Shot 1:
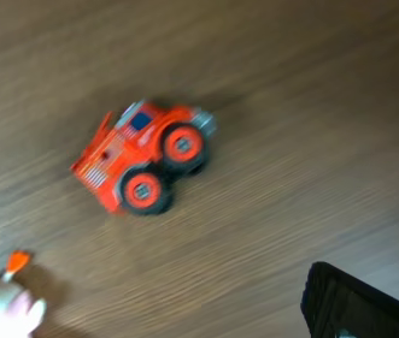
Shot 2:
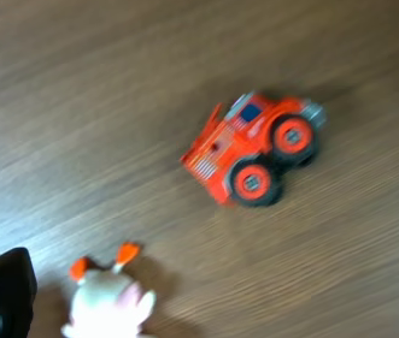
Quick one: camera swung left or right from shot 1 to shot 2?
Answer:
left
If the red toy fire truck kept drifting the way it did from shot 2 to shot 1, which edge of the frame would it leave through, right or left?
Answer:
left
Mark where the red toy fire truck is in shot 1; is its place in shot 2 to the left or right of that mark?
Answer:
right
